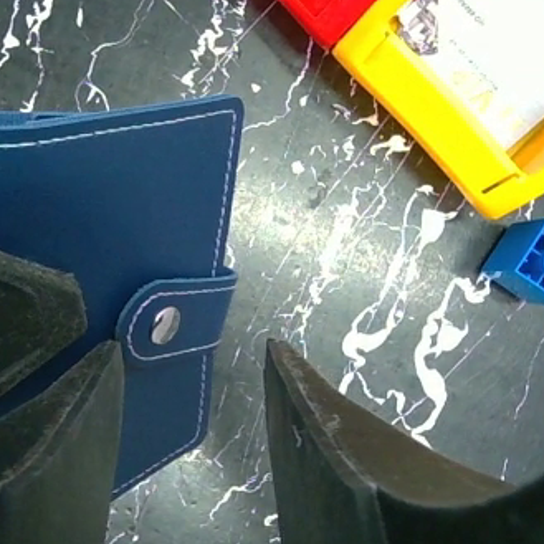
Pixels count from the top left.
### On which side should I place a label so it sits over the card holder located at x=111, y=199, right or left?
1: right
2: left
2

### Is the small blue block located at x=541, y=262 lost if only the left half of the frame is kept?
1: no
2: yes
2

